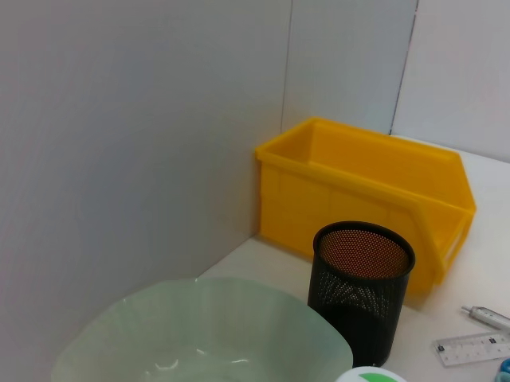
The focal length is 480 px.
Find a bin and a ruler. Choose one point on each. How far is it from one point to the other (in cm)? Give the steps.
Bin: at (366, 199), depth ≈ 47.7 cm
Ruler: at (474, 348), depth ≈ 44.7 cm
Difference across the image ≈ 16.3 cm
Depth difference = 47.7 - 44.7 = 3.0 cm
Distance = √(difference across the image² + depth difference²) = √(16.3² + 3.0²) = 16.6 cm
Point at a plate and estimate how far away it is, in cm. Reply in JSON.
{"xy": [199, 333], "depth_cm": 42.2}
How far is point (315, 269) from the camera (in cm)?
40.3
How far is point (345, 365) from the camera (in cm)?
35.3
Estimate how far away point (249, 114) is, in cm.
50.0
